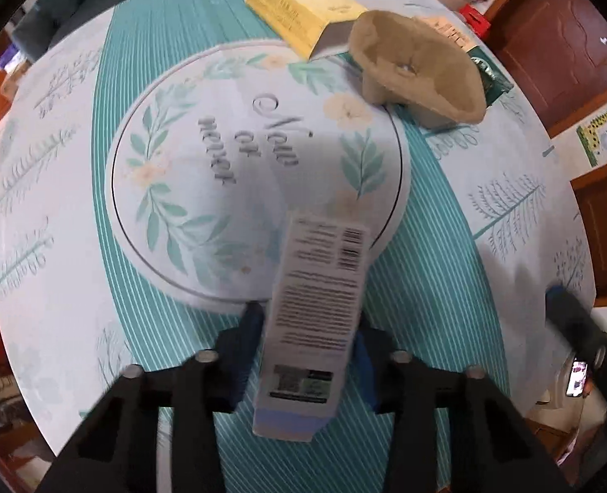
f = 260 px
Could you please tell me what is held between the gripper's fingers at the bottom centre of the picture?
A white printed carton
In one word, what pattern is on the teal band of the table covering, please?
Stripes
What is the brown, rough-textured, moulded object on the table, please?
A paper pulp tray
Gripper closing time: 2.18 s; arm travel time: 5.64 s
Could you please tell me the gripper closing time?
2.18 s
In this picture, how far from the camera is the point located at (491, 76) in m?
0.163m
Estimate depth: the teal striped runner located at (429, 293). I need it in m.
0.149m
